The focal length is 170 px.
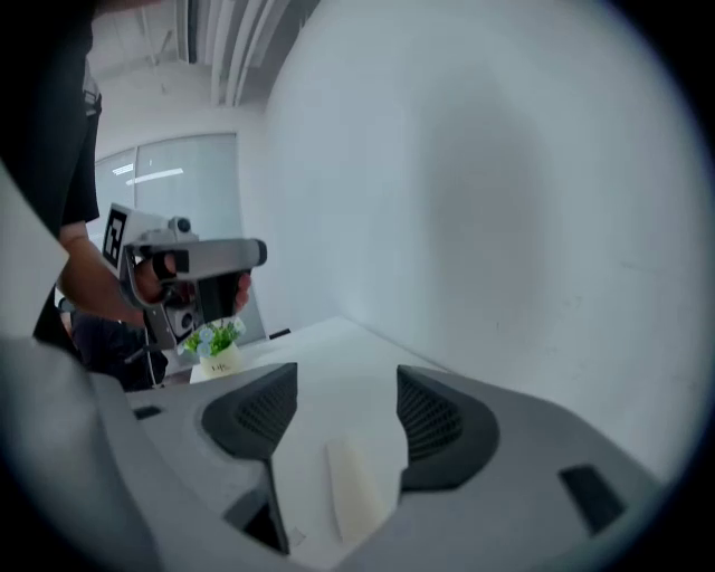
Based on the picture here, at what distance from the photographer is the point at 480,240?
0.883 ft

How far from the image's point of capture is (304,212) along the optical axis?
78.7 cm

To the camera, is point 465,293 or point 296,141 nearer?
point 465,293

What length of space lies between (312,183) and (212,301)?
710 millimetres

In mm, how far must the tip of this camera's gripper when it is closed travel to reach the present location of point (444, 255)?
323

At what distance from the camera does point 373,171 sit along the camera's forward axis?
0.41 metres

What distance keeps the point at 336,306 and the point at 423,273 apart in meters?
0.43

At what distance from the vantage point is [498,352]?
268 mm

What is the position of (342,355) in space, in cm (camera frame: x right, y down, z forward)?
(-4.1, 20.3, 46.3)

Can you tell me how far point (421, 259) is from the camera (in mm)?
381

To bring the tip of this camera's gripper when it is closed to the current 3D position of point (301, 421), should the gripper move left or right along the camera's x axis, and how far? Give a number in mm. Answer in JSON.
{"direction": "left", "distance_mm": 101}

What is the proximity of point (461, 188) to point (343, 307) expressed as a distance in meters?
0.56

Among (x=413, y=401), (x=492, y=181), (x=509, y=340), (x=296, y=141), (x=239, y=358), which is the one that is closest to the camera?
(x=413, y=401)

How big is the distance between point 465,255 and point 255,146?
2121mm

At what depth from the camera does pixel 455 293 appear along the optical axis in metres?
0.33

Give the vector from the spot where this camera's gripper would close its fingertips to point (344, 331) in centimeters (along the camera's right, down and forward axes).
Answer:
(-3.7, 11.5, 49.4)

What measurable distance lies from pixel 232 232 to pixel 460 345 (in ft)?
6.41

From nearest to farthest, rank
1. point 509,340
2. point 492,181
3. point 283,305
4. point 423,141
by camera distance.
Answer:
point 492,181
point 509,340
point 423,141
point 283,305

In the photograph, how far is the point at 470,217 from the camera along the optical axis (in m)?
0.27

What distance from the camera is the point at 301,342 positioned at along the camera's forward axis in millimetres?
559

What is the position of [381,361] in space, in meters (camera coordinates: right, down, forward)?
(0.065, 0.201, 0.420)

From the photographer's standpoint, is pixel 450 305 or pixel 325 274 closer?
pixel 450 305

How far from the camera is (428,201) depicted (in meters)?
0.33

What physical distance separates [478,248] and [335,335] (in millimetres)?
495

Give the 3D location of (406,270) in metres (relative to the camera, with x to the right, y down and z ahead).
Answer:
(0.127, -0.037, 0.422)

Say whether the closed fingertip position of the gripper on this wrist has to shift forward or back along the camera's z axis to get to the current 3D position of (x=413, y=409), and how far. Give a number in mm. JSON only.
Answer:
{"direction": "back", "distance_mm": 35}

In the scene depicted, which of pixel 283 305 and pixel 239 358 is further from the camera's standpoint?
pixel 283 305
